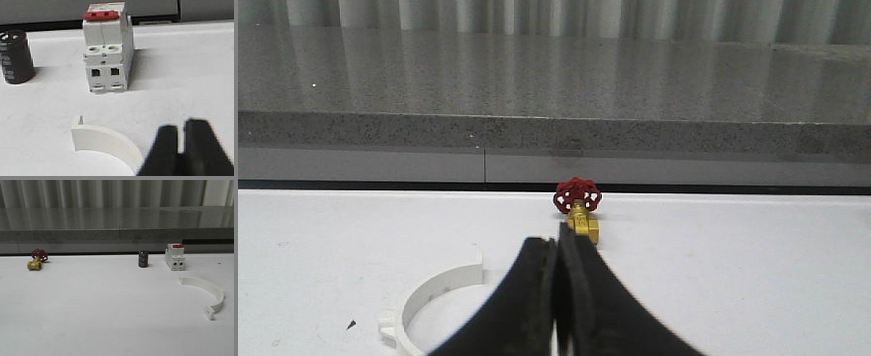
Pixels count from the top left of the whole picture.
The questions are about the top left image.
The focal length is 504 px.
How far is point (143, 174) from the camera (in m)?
0.089
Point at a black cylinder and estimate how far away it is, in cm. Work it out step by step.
Location: (14, 56)
Endpoints: (8, 31), (21, 83)
Size in pixels = sqrt((21 - 8)^2 + (83 - 31)^2) = 54 px
True size: about 5.3 cm
Distance = focal length * true size / size in pixels = 504 * 5.3 / 54 = 49.5 cm
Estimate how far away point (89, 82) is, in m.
0.471
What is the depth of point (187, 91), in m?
0.470
